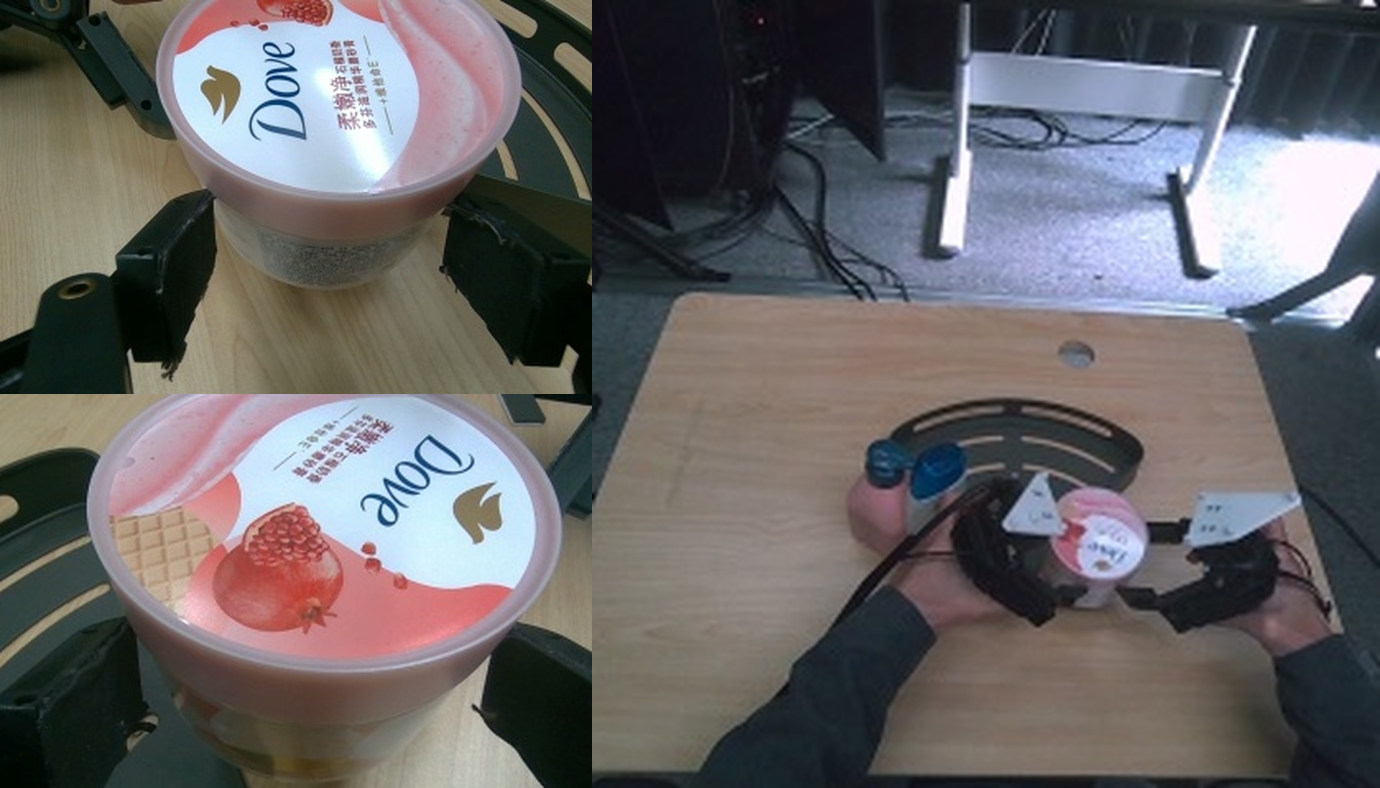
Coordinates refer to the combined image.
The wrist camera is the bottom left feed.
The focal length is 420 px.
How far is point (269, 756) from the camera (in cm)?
9.0
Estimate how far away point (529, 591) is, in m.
0.067
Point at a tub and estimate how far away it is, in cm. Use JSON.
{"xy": [318, 576], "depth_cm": 6.8}
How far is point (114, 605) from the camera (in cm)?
21.3
